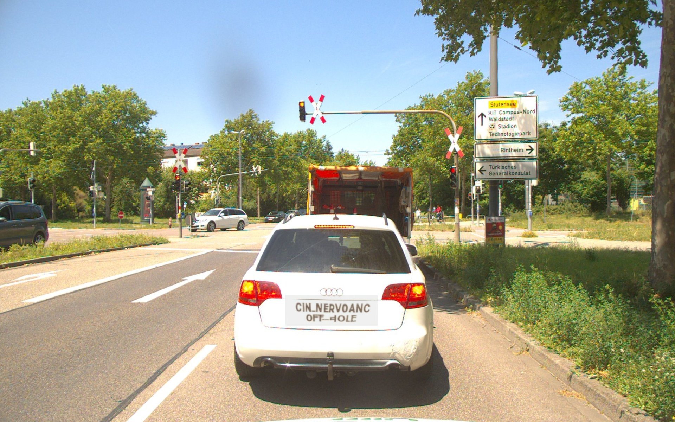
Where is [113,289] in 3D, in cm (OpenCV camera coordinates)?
(-434, 147, 1072)

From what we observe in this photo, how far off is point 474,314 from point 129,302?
5470 mm

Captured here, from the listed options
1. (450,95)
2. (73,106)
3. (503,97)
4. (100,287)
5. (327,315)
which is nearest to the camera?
(327,315)

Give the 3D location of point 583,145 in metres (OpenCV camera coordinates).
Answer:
(22.56, -5.59, 53.25)

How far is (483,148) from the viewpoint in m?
18.5

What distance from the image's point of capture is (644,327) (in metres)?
5.19

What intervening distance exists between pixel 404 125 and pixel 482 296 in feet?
206

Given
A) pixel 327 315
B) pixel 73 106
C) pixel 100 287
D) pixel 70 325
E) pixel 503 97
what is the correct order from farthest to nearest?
pixel 73 106, pixel 503 97, pixel 100 287, pixel 70 325, pixel 327 315

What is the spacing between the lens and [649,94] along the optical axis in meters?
49.1

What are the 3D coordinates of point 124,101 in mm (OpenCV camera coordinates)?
(-25922, -12016, 67303)

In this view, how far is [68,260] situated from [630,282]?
15.0 m

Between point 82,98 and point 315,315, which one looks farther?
point 82,98

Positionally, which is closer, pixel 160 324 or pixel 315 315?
pixel 315 315

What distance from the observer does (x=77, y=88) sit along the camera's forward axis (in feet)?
224

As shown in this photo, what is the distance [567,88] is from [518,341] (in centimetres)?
5145

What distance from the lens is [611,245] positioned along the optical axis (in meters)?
19.1

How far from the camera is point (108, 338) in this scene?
6.65m

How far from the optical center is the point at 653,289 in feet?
25.7

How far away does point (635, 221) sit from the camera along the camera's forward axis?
4979cm

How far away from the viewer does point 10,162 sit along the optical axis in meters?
74.8

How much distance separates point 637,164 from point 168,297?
61.3m

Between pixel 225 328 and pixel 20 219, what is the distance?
16175 millimetres

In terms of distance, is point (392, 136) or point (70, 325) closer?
point (70, 325)
